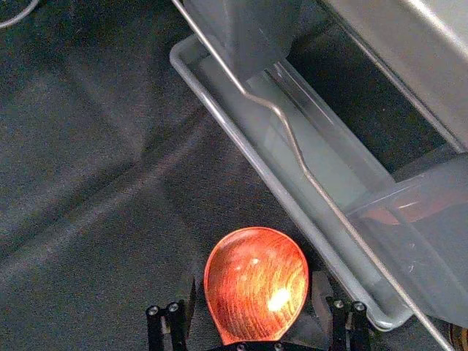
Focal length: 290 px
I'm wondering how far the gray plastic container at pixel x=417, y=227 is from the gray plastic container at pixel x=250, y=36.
11.0 centimetres.
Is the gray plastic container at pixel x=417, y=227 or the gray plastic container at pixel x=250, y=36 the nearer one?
The gray plastic container at pixel x=417, y=227.
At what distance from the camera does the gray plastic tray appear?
20.3 centimetres.
